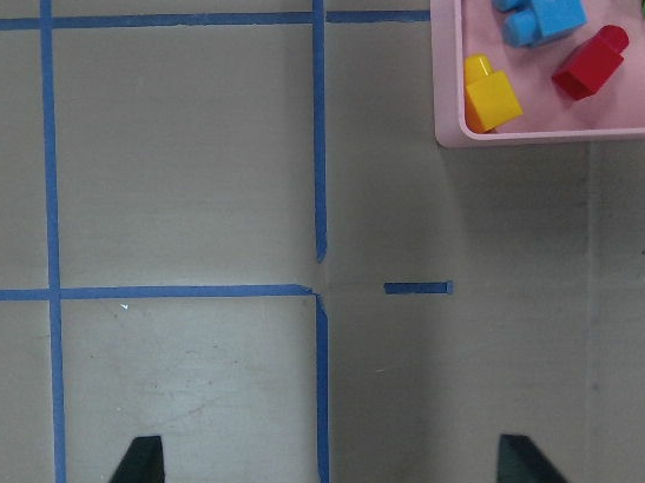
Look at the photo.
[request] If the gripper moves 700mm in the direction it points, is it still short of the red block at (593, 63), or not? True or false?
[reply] False
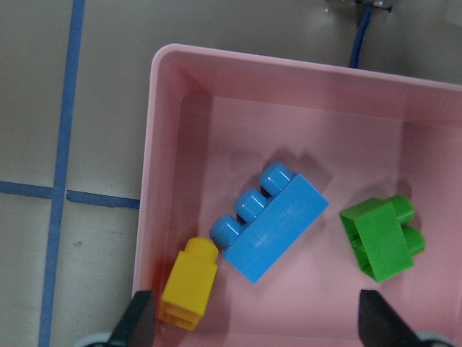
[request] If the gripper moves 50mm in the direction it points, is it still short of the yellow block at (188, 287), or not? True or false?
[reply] True
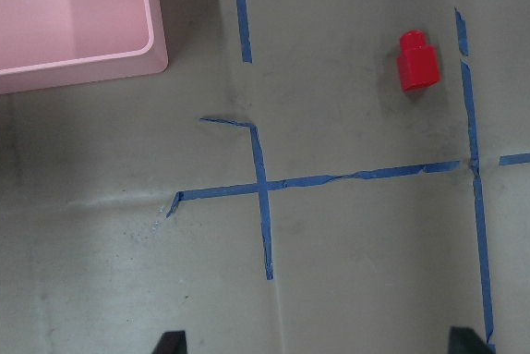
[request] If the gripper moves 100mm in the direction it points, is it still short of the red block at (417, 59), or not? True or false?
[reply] True
